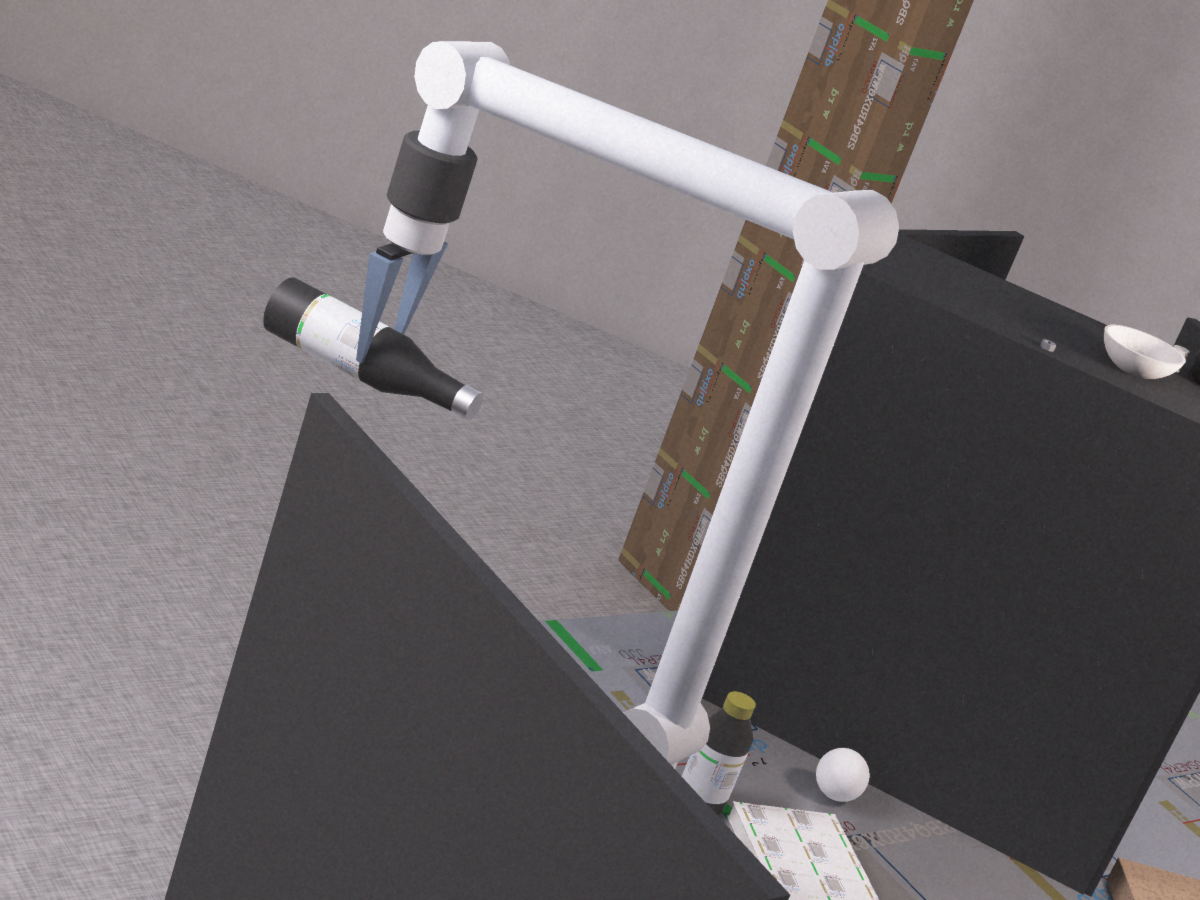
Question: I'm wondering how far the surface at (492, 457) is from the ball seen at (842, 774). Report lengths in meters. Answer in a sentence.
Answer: The actual distance between the ball seen at (842, 774) and the surface at (492, 457) is close to 2.33 metres.

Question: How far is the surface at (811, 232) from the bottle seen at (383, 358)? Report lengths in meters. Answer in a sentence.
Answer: The estimated distance from the bottle seen at (383, 358) to the surface at (811, 232) is 0.50 metres.

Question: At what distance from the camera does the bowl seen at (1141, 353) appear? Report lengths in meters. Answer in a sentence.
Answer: From where the picture was taken, the bowl seen at (1141, 353) is about 2.07 metres away.

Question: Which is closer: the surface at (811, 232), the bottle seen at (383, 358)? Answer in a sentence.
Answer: Of the surface at (811, 232) and the bottle seen at (383, 358), the lower depth value goes to the surface at (811, 232).

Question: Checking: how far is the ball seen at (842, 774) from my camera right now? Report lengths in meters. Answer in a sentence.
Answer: From the viewpoint of this photo, the ball seen at (842, 774) is 2.12 metres away.

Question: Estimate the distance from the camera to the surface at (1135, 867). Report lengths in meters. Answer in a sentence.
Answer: From where the picture was taken, the surface at (1135, 867) is about 2.16 metres away.

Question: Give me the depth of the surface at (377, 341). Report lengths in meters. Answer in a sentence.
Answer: Measured from the camera, the surface at (377, 341) is 1.94 metres away.

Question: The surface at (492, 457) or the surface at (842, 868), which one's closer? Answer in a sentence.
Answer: In this photo, of the surface at (842, 868) and the surface at (492, 457), the one closer to the camera is the surface at (842, 868).

